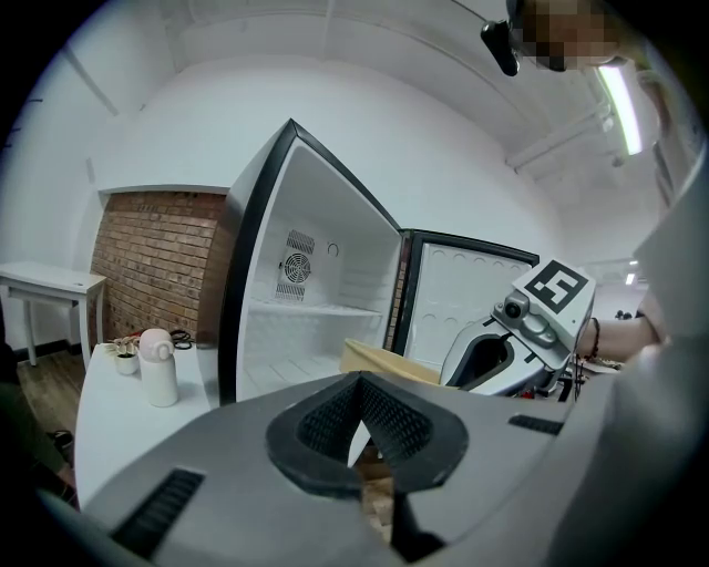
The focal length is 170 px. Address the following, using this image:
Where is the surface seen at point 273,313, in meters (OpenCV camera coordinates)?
(-0.214, 0.076, 0.403)

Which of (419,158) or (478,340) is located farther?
(419,158)

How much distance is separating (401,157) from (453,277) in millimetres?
944

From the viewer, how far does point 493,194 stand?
111.7cm

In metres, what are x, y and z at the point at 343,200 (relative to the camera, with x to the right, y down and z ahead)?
(-0.024, -0.173, 0.323)

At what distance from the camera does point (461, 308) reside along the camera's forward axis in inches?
15.87

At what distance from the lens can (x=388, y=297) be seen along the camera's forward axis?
0.47m

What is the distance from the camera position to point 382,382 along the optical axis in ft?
0.31

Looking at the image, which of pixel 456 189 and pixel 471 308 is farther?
pixel 456 189

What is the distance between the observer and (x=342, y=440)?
7.7 centimetres

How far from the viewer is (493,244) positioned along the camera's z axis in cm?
39.0

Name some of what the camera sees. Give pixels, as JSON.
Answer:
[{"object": "small white flask", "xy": [160, 367]}, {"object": "container", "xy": [383, 364]}]

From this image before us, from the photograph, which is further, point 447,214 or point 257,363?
point 447,214

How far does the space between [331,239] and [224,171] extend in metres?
0.81

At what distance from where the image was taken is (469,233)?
1.01m

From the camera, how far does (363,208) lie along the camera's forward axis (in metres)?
0.34

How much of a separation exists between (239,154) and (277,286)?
0.91m

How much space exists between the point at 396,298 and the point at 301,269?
0.897 feet
